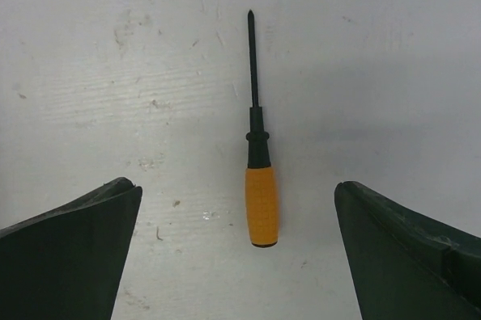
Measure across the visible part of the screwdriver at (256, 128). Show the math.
Actual span ~ 16.1 cm
Opposite edges: (250, 10), (264, 247)
Span in the image = sqrt((264 - 250)**2 + (247 - 10)**2) = 237 px
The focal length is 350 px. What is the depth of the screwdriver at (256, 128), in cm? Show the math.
Distance from the camera = focal length * actual span / span in the image = 350 * 16.1 / 237 = 23.8 cm
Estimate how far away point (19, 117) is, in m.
0.247
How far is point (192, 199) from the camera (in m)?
0.257
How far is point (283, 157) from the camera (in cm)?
25.4
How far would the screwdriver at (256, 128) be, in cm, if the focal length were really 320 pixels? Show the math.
Distance from the camera = focal length * actual span / span in the image = 320 * 16.1 / 237 = 21.7 cm
